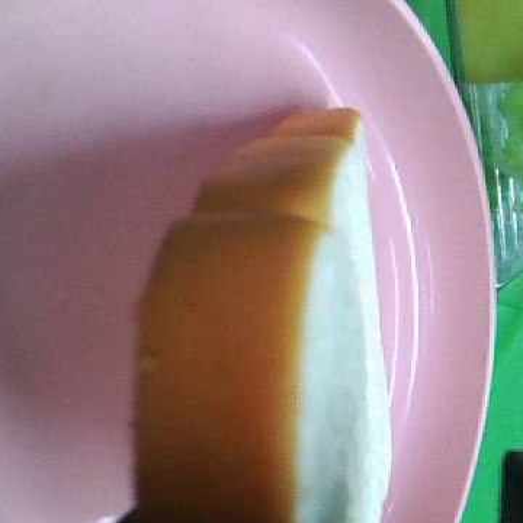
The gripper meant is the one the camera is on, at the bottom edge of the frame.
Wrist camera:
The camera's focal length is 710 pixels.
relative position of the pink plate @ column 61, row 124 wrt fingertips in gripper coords left: 56 mm, then up: 58 mm, then forward: 41 mm
